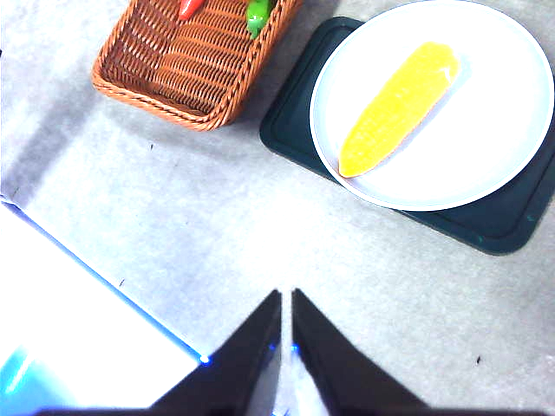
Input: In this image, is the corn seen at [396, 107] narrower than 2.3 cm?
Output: Nope.
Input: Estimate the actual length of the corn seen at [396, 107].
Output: ~13.8 cm.
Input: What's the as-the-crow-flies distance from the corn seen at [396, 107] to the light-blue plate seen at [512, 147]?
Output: ~10.0 cm.
